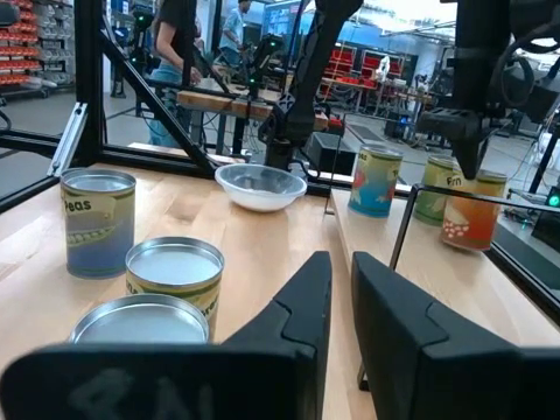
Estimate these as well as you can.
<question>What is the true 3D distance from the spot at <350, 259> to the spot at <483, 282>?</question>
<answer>0.164 m.</answer>
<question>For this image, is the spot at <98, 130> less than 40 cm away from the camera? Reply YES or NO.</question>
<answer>NO.</answer>
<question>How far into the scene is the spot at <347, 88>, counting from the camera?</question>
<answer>4.202 m.</answer>
